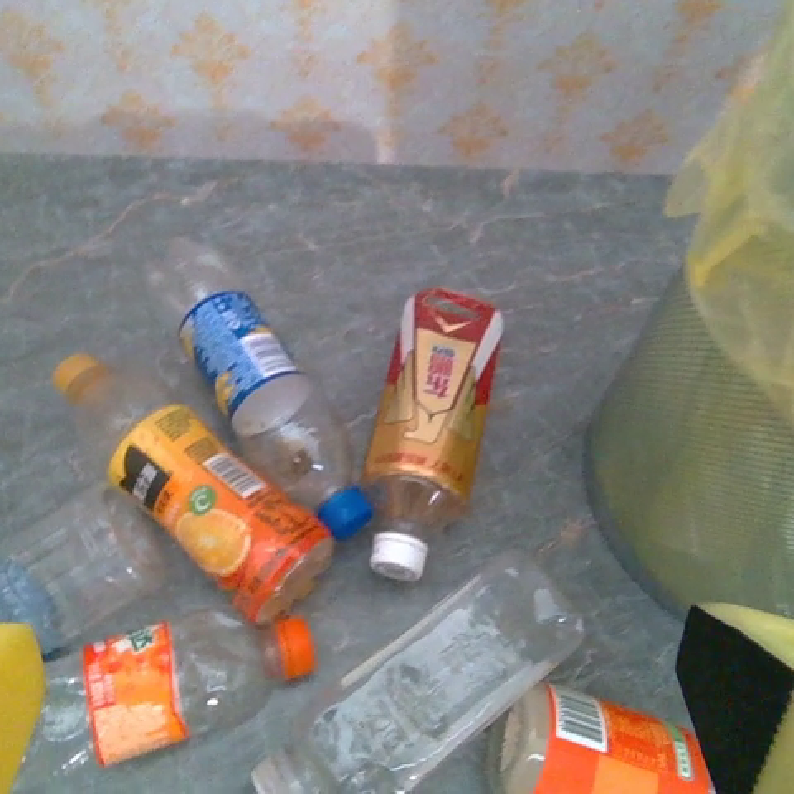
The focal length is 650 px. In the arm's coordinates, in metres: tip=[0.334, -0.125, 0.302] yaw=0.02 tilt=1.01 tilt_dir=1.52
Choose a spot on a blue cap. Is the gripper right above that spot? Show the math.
Blue cap: pixel (344, 511)
Spot straight below the gripper: (316, 746)
Gap right in the image ≈ 0.014 m
Gap up in the image ≈ 0.119 m
Image right, in the arm's axes = (cos(yaw), sin(yaw)) = (cos(0.02), sin(0.02)) = (1.000, 0.020)
Image up, in the arm's axes = (-sin(yaw), cos(yaw)) = (-0.020, 1.000)
Move = gap right × image right + gap up × image up = 0.014 × (1.000, 0.020) + 0.119 × (-0.020, 1.000) = (0.012, 0.119) m
New position = tip + move = (0.334, -0.125) + (0.012, 0.119) = (0.346, -0.006) m
Length of the move = √(0.012² + 0.119²) = 0.120 m
Lined up (within 0.02 m)? 0.120 ≥ 0.02, so no
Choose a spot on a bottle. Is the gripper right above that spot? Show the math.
Bottle: pixel (293, 439)
Spot straight below the gripper: (316, 746)
Gap right in the image ≈ -0.016 m
Gap up in the image ≈ 0.162 m
Image right, in the arm's axes = (cos(yaw), sin(yaw)) = (cos(0.02), sin(0.02)) = (1.000, 0.020)
Image up, in the arm's axes = (-sin(yaw), cos(yaw)) = (-0.020, 1.000)
Move = gap right × image right + gap up × image up = -0.016 × (1.000, 0.020) + 0.162 × (-0.020, 1.000) = (-0.019, 0.162) m
New position = tip + move = (0.334, -0.125) + (-0.019, 0.162) = (0.315, 0.037) m
Length of the move = √((-0.019)² + 0.162²) = 0.163 m
Lined up (within 0.02 m)? 0.163 ≥ 0.02, so no
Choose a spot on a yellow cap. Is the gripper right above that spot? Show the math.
Yellow cap: pixel (71, 371)
Spot straight below the gripper: (316, 746)
Gap right in the image ≈ -0.156 m
Gap up in the image ≈ 0.209 m
Image right, in the arm's axes = (cos(yaw), sin(yaw)) = (cos(0.02), sin(0.02)) = (1.000, 0.020)
Image up, in the arm's axes = (-sin(yaw), cos(yaw)) = (-0.020, 1.000)
Move = gap right × image right + gap up × image up = -0.156 × (1.000, 0.020) + 0.209 × (-0.020, 1.000) = (-0.160, 0.206) m
New position = tip + move = (0.334, -0.125) + (-0.160, 0.206) = (0.174, 0.081) m
Length of the move = √((-0.160)² + 0.206²) = 0.261 m
Lined up (within 0.02 m)? 0.261 ≥ 0.02, so no
